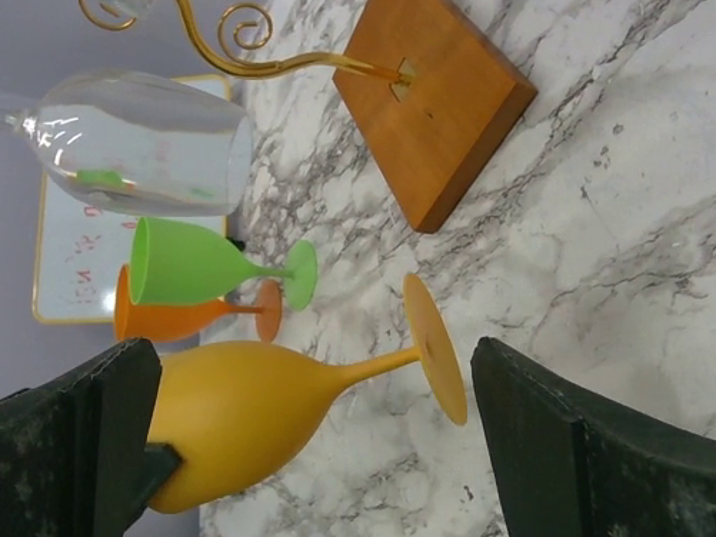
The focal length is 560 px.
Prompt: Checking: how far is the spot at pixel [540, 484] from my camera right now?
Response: About 9.9 centimeters.

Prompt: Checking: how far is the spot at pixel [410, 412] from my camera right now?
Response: About 41.4 centimeters.

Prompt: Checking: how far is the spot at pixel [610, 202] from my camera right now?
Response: About 29.2 centimeters.

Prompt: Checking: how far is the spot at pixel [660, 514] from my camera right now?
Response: About 6.3 centimeters.

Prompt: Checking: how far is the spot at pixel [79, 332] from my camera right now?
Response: About 84.1 centimeters.

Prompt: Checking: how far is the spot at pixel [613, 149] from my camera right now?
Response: About 29.3 centimeters.

